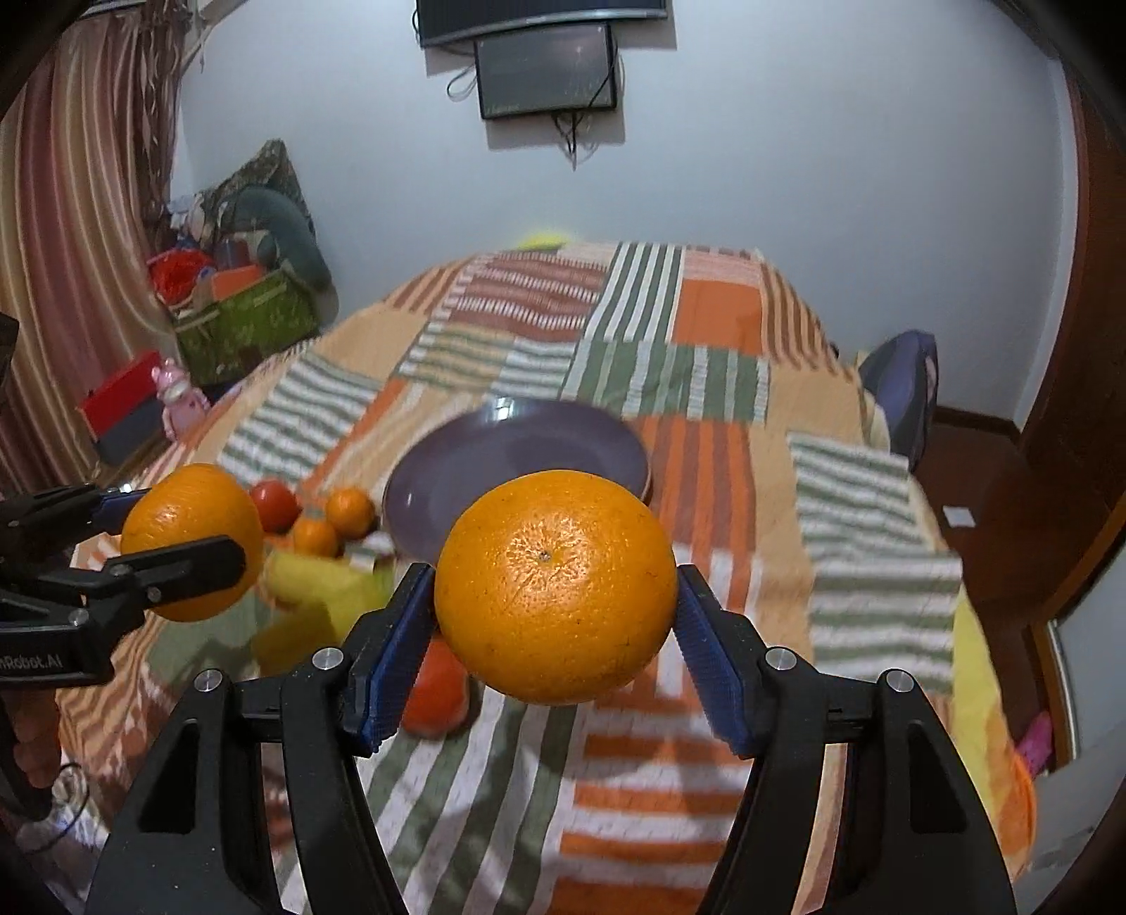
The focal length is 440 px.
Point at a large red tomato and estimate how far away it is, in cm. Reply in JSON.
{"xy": [279, 506], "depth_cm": 30.2}
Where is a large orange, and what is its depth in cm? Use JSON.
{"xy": [557, 570], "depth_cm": 9.6}
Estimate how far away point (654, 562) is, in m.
0.101
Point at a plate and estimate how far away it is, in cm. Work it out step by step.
Location: (498, 443)
Edge pixels: (383, 506), (630, 429)
Apparent size = sqrt((630 - 383)^2 + (506 - 429)^2) = 259 px
Real size ≈ 19.4 cm
Depth = focal length * real size / apparent size = 440 * 19.4 / 259 = 33.0 cm
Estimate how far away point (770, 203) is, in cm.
99.6
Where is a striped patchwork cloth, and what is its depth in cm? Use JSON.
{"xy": [604, 805], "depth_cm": 13.9}
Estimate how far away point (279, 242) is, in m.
1.207
